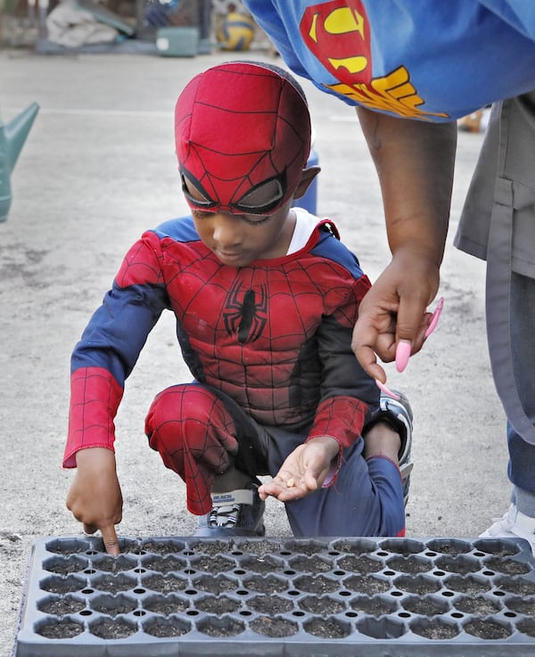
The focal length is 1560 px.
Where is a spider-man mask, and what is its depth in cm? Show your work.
Location: (241, 138)
Edges: (235, 213), (246, 63)
Apparent span = sqrt((246 - 235)^2 + (213 - 63)^2) = 150 px
True span: about 17.7 cm
Depth = focal length * true span / apparent span = 1560 * 17.7 / 150 = 184.1 cm
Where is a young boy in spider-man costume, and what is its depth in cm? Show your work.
Location: (245, 337)
Edges: (224, 66), (259, 533)
Apparent span = sqrt((259 - 224)^2 + (533 - 66)^2) = 468 px
True span: about 58.0 cm
Depth = focal length * true span / apparent span = 1560 * 58.0 / 468 = 193.3 cm
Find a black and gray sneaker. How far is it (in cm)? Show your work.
Location: (403, 429)
Edges: (392, 390), (406, 505)
Apparent span = sqrt((406 - 392)^2 + (505 - 390)^2) = 116 px
True span: about 15.2 cm
Depth = focal length * true span / apparent span = 1560 * 15.2 / 116 = 204.4 cm
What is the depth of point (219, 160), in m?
1.82
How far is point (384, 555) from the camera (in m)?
1.77
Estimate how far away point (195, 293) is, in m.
1.94
